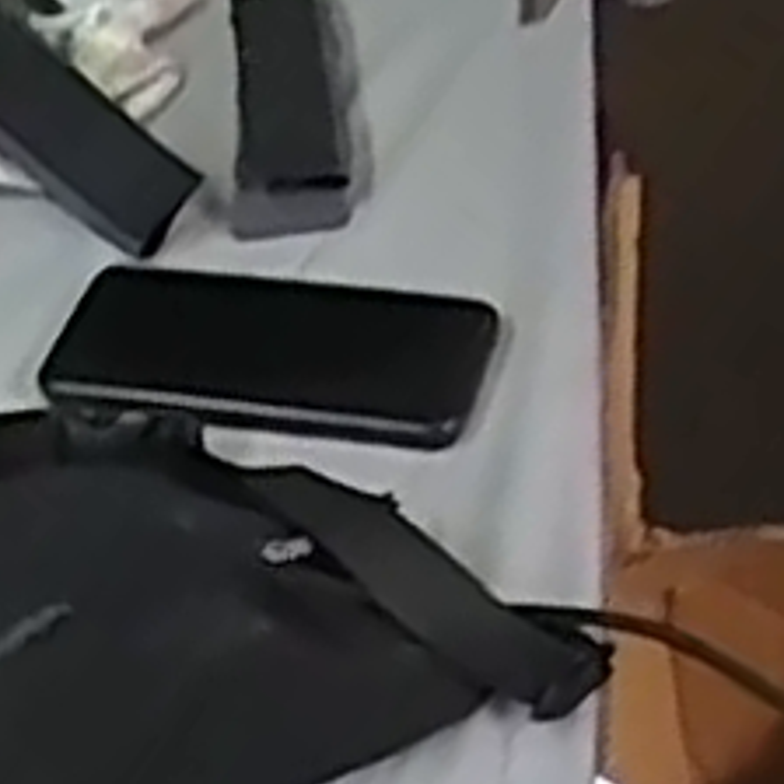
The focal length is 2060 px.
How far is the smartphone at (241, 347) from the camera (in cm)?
76.1
